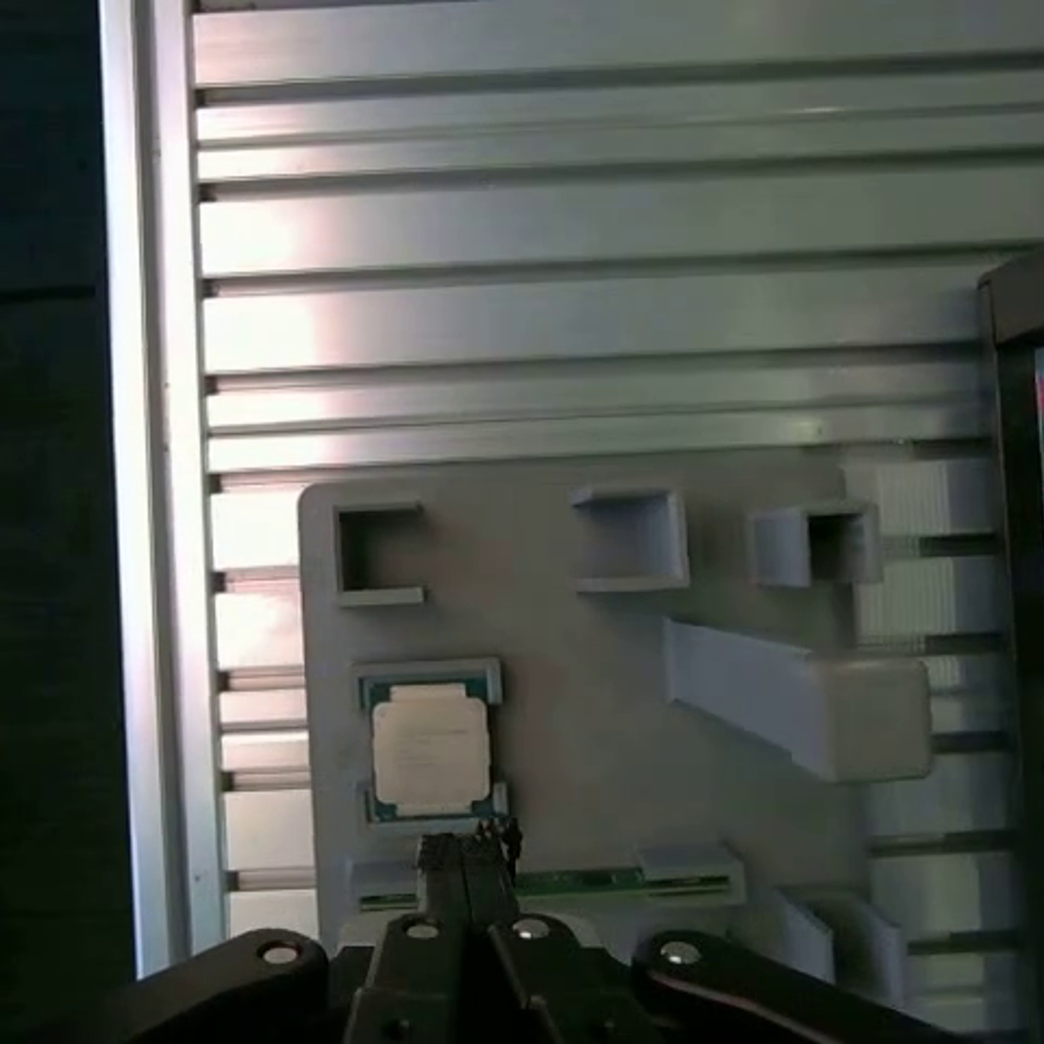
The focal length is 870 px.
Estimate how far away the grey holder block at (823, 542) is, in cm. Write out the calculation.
Physical span ≈ 4.6 cm
Opposite edges: (748, 547), (879, 540)
Span in the image = √((879 - 748)² + (547 - 540)²) = 131 px
Depth = focal length · physical span / span in the image = 870 · 4.6 / 131 = 30.5 cm
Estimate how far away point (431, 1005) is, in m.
0.09
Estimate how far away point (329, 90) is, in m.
0.35
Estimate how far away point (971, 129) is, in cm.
34.9
